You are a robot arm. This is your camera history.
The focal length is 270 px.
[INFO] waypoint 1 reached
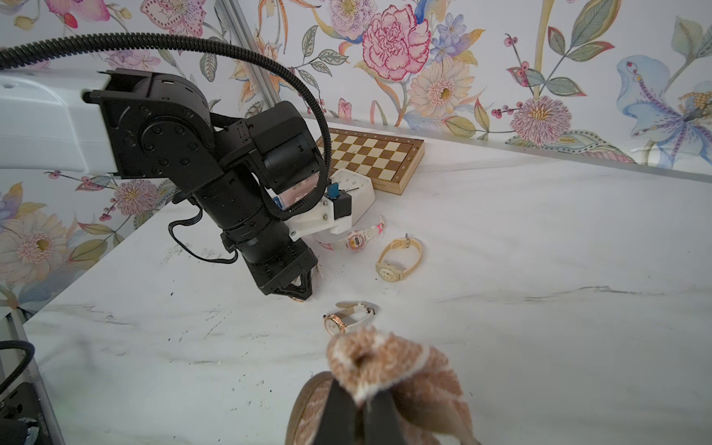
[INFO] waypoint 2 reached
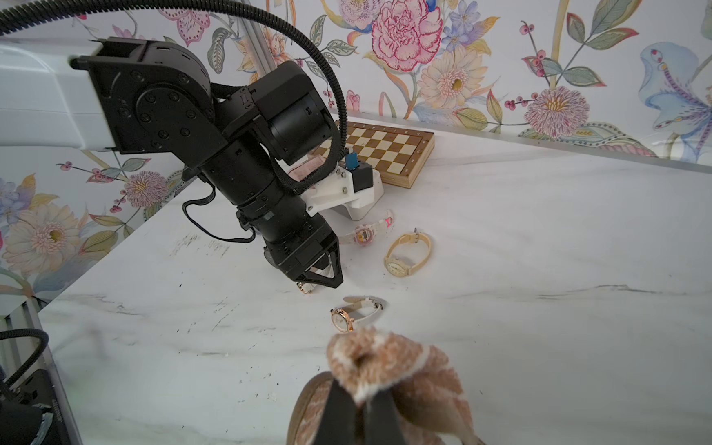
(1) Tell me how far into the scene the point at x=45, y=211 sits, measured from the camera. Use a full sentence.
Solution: The point at x=45, y=211 has a depth from the camera of 55.1 centimeters.
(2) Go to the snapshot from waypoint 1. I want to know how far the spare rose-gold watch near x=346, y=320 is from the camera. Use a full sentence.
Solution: The spare rose-gold watch near x=346, y=320 is at a depth of 37.5 centimeters.
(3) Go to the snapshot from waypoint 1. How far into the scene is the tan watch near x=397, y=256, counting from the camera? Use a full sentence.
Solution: The tan watch near x=397, y=256 has a depth from the camera of 42.0 centimeters.
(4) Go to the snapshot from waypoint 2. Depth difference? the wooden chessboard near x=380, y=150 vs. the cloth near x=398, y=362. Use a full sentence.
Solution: Seen from the camera, the wooden chessboard near x=380, y=150 lies further off than the cloth near x=398, y=362 by about 45.8 centimeters.
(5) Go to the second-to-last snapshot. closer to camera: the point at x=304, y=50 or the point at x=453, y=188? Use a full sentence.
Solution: Of the point at x=304, y=50 and the point at x=453, y=188, the one in front from the camera's view is the point at x=453, y=188.
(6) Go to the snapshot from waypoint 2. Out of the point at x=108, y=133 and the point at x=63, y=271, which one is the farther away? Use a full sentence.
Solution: Of the point at x=108, y=133 and the point at x=63, y=271, the camera is farther from the point at x=63, y=271.
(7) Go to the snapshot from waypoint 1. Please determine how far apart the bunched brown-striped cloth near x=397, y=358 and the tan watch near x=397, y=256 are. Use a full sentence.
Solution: A string stretched from the bunched brown-striped cloth near x=397, y=358 to the tan watch near x=397, y=256 would measure 34.9 centimeters.
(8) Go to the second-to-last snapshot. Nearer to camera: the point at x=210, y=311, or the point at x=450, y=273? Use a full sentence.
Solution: The nearer to the camera, of the point at x=210, y=311 and the point at x=450, y=273, is the point at x=450, y=273.
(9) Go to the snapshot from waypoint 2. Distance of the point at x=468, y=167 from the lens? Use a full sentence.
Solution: The image puts the point at x=468, y=167 at a depth of 48.6 centimeters.
